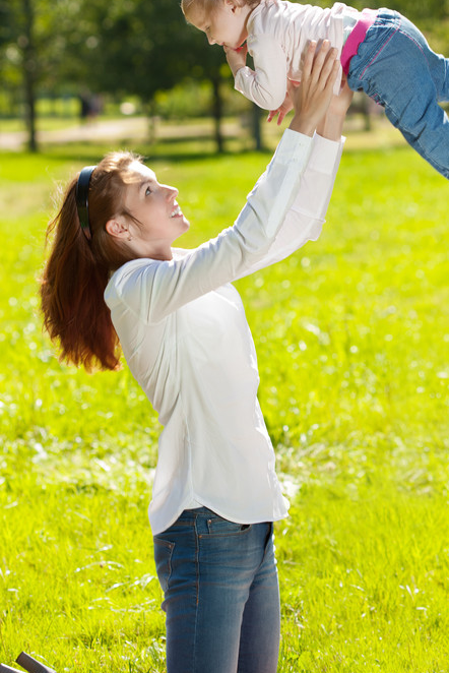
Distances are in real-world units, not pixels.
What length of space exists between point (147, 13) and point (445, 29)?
12695 mm

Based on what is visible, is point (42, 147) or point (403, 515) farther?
point (42, 147)

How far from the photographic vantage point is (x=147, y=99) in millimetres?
44240

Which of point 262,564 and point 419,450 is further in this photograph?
point 419,450

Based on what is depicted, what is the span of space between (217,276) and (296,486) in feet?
10.5

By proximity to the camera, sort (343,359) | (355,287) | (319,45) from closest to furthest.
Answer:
(319,45), (343,359), (355,287)

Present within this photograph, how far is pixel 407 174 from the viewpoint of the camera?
77.5 feet

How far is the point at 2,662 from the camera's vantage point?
4338mm

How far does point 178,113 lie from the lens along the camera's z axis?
58.8 meters

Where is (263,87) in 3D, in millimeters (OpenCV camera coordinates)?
(137, -868, 3499)

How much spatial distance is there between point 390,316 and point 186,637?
21.9 feet

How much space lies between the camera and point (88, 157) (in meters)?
37.9

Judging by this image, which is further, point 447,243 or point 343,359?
point 447,243

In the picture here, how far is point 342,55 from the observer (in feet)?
11.4

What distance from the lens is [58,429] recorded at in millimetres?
6976

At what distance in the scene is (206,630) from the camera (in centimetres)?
322

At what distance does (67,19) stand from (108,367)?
44.7 metres

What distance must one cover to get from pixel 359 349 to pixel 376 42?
5.21m

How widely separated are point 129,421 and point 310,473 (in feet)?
4.89

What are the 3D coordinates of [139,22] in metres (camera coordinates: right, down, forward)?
(-3.53, -13.06, 41.86)

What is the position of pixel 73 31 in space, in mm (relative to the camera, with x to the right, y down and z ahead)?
(-6779, -13722, 45211)

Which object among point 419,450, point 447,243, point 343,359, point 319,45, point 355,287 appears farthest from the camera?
point 447,243

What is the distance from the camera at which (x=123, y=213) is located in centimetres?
330
